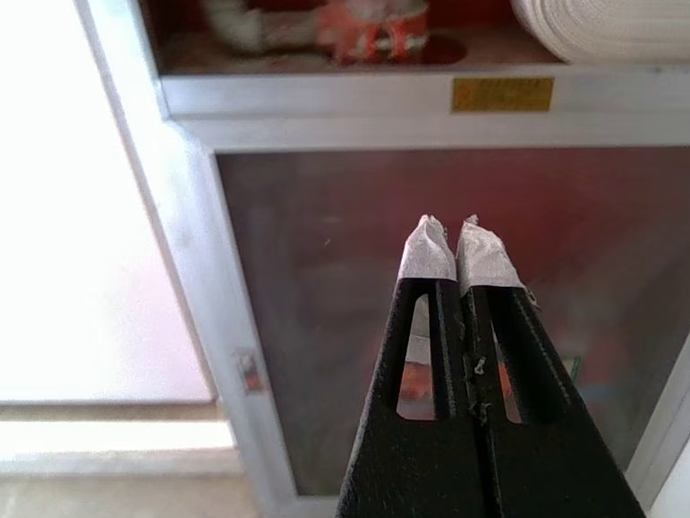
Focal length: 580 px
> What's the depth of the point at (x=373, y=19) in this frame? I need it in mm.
519
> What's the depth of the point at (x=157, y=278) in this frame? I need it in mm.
983
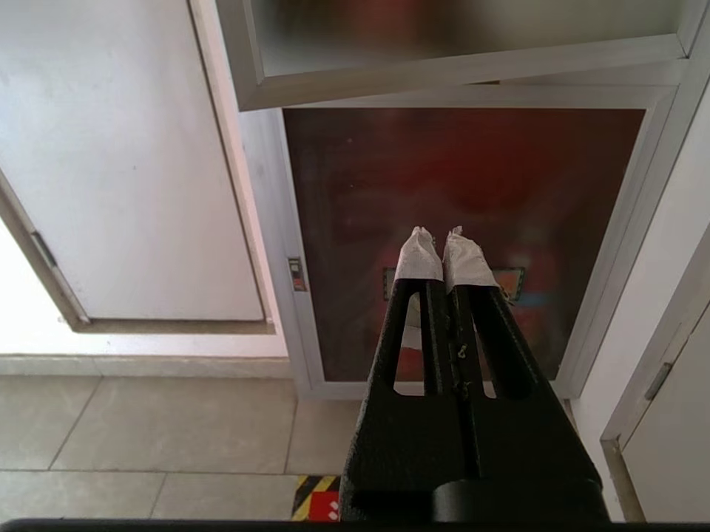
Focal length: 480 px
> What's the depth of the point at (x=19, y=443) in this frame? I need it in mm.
1338
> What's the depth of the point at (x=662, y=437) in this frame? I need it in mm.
774
